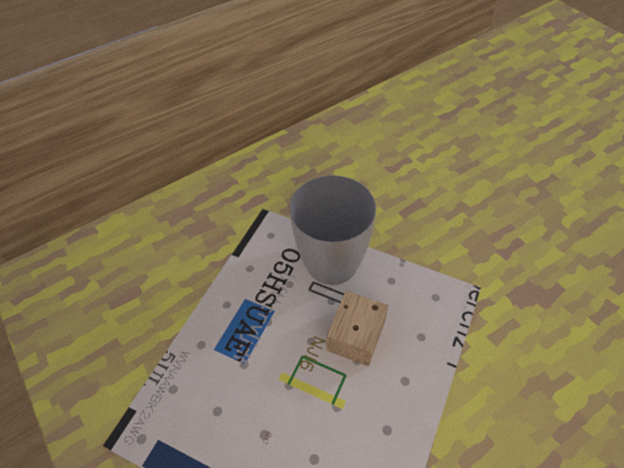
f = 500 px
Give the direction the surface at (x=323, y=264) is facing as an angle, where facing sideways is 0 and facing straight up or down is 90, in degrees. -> Approximately 7 deg
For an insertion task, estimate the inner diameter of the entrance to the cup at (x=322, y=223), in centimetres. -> Approximately 10cm
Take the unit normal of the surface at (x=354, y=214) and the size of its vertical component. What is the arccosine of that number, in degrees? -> Approximately 83 deg
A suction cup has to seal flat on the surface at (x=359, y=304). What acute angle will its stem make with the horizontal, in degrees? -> Approximately 90 deg
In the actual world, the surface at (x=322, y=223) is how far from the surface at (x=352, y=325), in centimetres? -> Approximately 16cm
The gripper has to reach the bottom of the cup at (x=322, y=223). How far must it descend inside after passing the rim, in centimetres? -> Approximately 11cm
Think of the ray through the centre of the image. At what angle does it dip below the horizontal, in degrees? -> Approximately 54 deg
